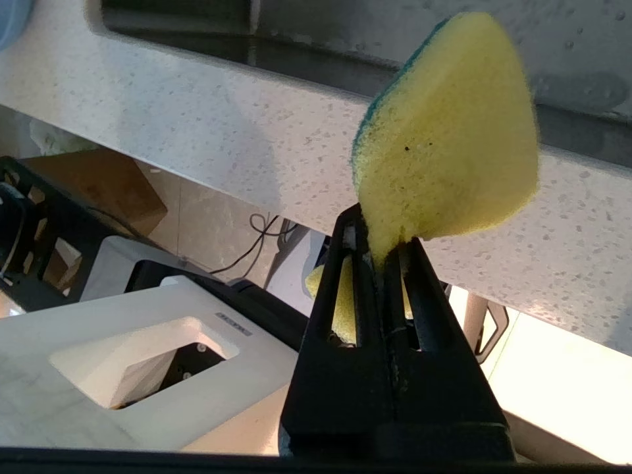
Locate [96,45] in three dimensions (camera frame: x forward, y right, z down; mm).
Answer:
(380, -194, -170)

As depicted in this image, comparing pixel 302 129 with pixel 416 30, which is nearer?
pixel 302 129

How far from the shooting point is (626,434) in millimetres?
1050

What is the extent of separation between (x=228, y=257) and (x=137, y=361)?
1.245 meters

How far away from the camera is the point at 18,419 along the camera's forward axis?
0.208 metres

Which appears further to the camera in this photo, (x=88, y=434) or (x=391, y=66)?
(x=391, y=66)

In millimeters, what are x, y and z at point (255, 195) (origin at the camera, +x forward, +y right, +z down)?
(342, -48, -33)

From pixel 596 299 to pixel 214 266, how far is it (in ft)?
4.869

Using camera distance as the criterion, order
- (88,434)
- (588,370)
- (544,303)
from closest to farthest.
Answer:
(88,434), (544,303), (588,370)

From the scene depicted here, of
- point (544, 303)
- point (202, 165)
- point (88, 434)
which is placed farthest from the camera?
point (202, 165)

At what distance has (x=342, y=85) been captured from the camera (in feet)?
1.143

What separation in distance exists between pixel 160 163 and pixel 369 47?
267mm

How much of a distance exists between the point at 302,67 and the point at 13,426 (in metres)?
0.330

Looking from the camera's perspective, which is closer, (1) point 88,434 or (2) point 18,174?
(1) point 88,434

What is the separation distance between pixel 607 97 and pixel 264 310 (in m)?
0.401

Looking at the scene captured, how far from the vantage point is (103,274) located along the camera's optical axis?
46.6cm

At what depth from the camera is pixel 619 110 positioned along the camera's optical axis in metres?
0.378

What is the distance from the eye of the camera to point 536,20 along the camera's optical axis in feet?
1.289

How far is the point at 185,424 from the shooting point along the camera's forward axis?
25.5 centimetres

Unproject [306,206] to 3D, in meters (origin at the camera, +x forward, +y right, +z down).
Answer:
(0.322, -0.007, -0.023)

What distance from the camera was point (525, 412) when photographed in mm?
1166

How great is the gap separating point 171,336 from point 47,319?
107 millimetres

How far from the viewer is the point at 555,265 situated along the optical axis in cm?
25.0
